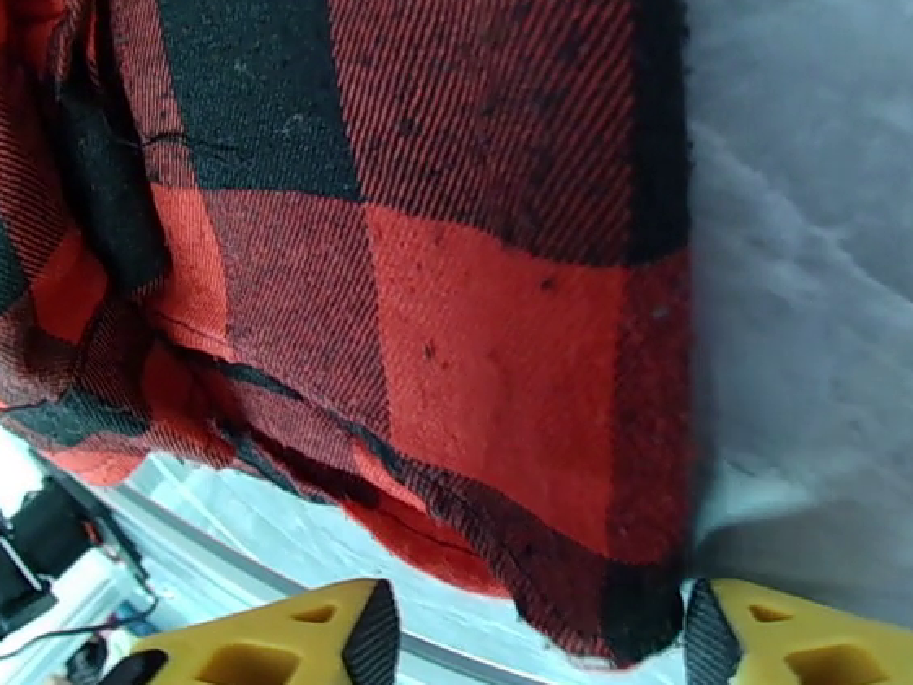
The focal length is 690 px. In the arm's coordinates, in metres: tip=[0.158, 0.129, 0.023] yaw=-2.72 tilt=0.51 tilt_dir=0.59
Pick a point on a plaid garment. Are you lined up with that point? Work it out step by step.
Plaid garment: at (357, 98)
Where the gripper would land: (567, 592)
Gap right in the image ≈ -0.031 m
Gap up in the image ≈ 0.066 m
Image right, in the arm's axes = (cos(yaw), sin(yaw)) = (cos(-2.72), sin(-2.72)) = (-0.912, -0.409)
Image up, in the arm's axes = (-sin(yaw), cos(yaw)) = (0.409, -0.912)
Move = gap right · image right + gap up · image up = -0.031 · (-0.912, -0.409) + 0.066 · (0.409, -0.912) = (0.055, -0.048) m
Target = tip + move = (0.158, 0.129) + (0.055, -0.048) = (0.213, 0.081) m
Distance to move = √(0.055² + (-0.048)²) = 0.073 m
Lined up (within 0.02 m)? 0.073 ≥ 0.02, so no
